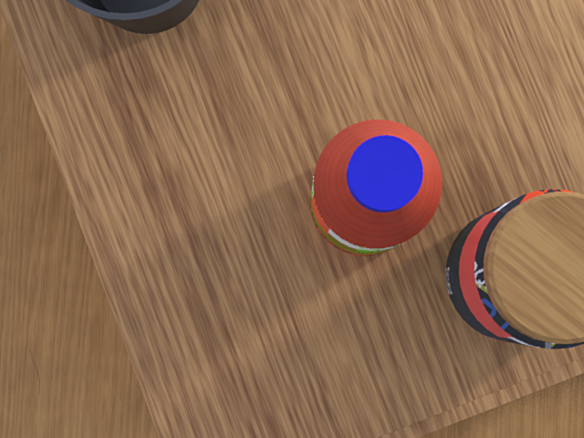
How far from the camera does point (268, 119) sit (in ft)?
2.056

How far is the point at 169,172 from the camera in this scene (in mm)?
625

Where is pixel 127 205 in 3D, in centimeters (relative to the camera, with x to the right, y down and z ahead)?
(-8.4, -0.7, 62.3)

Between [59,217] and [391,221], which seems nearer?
[391,221]

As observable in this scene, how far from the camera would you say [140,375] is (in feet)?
2.026

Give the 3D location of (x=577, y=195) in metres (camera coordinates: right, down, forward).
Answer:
(0.117, -0.010, 0.502)

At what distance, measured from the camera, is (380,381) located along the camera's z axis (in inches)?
24.30

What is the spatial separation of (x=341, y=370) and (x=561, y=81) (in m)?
0.186

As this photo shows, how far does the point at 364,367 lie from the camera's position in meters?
0.618

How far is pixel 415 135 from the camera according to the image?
0.526m

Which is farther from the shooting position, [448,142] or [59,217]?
[59,217]

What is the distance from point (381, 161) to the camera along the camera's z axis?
1.597 ft

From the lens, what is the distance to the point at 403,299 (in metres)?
0.620

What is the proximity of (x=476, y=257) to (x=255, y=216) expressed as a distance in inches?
5.66

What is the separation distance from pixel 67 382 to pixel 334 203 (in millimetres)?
456

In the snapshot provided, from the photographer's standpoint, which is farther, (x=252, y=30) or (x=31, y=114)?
(x=31, y=114)

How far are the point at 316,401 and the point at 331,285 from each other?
0.193ft
